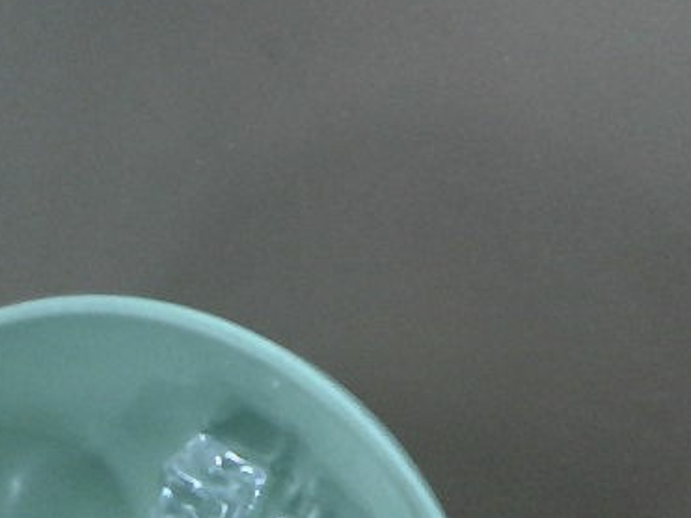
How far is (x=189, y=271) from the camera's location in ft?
0.681

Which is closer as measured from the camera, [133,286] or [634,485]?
[634,485]

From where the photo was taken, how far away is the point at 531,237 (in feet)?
0.620

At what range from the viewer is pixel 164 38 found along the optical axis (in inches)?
8.26

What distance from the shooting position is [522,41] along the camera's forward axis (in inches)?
7.47

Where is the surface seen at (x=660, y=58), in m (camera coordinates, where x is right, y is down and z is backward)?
(0.069, -0.044, -0.183)

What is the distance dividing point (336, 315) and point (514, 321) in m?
0.040

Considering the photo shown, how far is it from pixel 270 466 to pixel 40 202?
0.284ft

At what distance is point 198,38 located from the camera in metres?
0.208

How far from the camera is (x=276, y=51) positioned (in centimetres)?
20.3

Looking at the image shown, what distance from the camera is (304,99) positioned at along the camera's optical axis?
0.661ft

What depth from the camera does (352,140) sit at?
19.9cm

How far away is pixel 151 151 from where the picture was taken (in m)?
0.210

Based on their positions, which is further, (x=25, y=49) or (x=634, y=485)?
(x=25, y=49)

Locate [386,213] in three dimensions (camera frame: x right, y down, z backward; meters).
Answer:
(0.009, -0.010, -0.197)

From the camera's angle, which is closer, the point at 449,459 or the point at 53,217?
the point at 449,459

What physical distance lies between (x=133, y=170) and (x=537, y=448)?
0.114m

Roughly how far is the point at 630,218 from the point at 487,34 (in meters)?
0.052

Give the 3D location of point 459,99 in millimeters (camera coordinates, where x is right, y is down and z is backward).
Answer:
(26, -36, -193)

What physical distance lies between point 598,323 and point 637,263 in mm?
15
